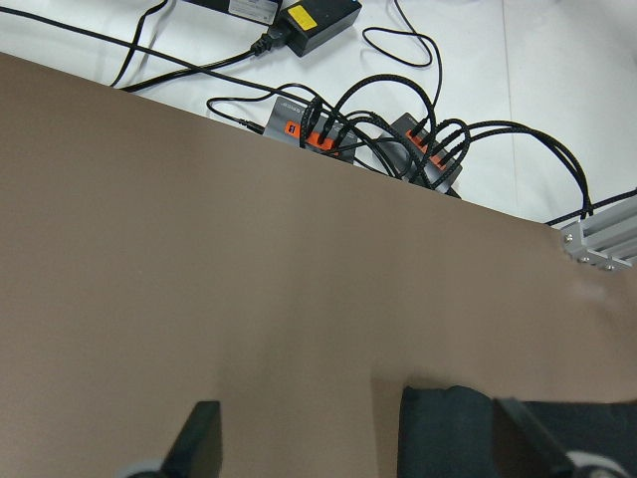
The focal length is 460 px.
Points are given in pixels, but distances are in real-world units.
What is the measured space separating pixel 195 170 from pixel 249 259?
8.0cm

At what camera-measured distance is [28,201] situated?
0.300 meters

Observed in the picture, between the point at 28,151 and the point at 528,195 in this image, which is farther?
the point at 528,195

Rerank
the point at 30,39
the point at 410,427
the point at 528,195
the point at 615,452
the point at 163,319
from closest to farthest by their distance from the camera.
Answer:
the point at 163,319 → the point at 410,427 → the point at 615,452 → the point at 30,39 → the point at 528,195

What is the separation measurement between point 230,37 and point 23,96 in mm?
244

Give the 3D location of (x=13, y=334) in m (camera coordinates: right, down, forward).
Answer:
(-0.177, 0.054, 0.267)

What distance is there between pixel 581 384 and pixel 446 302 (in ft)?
0.458

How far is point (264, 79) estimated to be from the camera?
50.2cm

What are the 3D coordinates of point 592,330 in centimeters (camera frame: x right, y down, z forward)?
(25.2, 8.2, 42.6)

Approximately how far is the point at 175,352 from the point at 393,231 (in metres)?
0.200

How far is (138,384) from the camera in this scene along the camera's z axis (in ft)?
0.916

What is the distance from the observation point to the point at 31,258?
0.942 feet

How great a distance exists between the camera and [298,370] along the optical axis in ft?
1.042

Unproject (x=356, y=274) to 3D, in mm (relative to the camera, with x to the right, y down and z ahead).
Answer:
(30, 26, 366)

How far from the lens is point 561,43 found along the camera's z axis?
0.758m

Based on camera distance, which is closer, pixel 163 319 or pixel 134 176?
pixel 163 319

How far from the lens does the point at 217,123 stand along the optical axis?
1.231 ft

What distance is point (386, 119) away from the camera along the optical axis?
21.47 inches

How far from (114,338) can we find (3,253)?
8.5 centimetres

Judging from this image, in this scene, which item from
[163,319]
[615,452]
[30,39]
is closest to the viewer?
[163,319]

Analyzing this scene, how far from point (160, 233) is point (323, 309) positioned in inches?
5.07

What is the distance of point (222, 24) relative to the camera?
50.9 centimetres

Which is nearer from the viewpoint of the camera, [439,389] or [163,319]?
[163,319]
